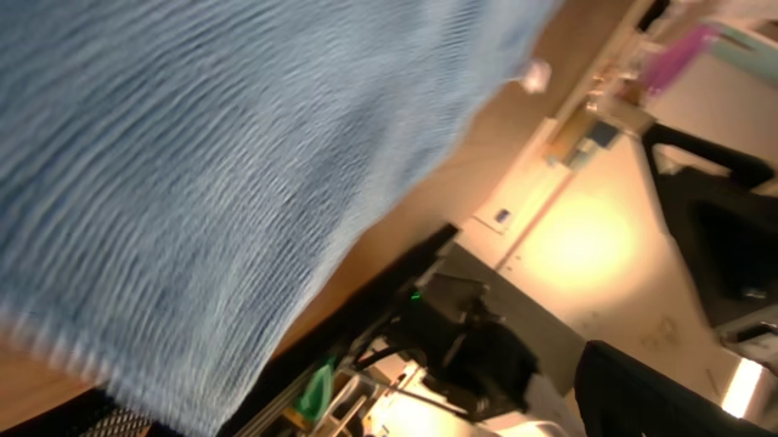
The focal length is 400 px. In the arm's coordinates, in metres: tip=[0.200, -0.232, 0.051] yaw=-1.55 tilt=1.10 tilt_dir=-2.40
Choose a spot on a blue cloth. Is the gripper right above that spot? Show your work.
Blue cloth: pixel (225, 126)
Spot straight below the gripper: (203, 204)
Offset right in the picture ~ 0.018 m
Offset up in the picture ~ 0.018 m
Picture right, in the arm's axes = (cos(yaw), sin(yaw)) = (cos(-1.55), sin(-1.55)) = (0.021, -1.000)
Picture up, in the arm's axes = (-sin(yaw), cos(yaw)) = (1.000, 0.021)
Move = offset right * picture right + offset up * picture up = 0.018 * (0.021, -1.000) + 0.018 * (1.000, 0.021) = (0.018, -0.018) m
New position = tip + move = (0.200, -0.232) + (0.018, -0.018) = (0.218, -0.250) m
Length of the move = sqrt(0.018**2 + (-0.018)**2) = 0.025 m
Lined up (within 0.02 m)? 0.025 >= 0.02, so no
